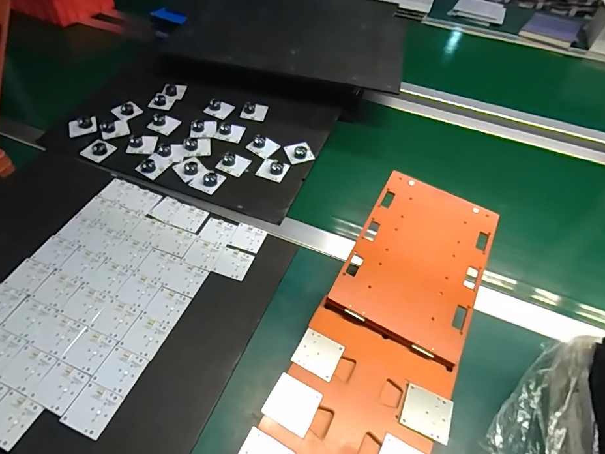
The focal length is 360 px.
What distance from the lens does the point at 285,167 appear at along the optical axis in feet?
2.067

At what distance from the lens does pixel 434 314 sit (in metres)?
0.433

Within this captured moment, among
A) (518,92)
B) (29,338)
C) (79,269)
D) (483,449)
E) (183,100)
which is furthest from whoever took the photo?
(518,92)

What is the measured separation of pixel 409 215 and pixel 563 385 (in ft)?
0.852

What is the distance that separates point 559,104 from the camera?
1.168 m

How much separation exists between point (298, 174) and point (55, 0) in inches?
31.03

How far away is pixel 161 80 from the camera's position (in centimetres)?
72.9

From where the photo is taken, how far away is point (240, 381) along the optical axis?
1.379 ft

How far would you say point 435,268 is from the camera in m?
0.466

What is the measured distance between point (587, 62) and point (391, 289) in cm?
111.0

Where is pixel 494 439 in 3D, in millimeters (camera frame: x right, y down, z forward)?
(197, 218, 379)

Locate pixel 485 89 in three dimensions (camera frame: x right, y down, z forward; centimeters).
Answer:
(59.4, -44.6, 120.0)

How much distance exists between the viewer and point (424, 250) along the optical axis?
48.1 centimetres

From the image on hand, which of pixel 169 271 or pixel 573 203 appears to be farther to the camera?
pixel 573 203

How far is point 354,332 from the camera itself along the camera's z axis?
427mm

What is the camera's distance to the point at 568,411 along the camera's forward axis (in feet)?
1.320

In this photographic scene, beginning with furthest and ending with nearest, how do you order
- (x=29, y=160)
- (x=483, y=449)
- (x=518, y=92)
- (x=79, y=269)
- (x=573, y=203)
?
(x=518, y=92)
(x=573, y=203)
(x=29, y=160)
(x=79, y=269)
(x=483, y=449)

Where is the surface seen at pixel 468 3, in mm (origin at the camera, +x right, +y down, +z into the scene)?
(540, -727, 1201)

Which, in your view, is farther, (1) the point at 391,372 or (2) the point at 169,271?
(2) the point at 169,271

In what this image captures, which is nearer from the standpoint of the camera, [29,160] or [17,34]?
[29,160]

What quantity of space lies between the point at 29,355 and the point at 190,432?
0.688 ft

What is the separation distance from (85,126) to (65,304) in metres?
0.367

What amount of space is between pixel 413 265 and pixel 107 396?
38.5cm
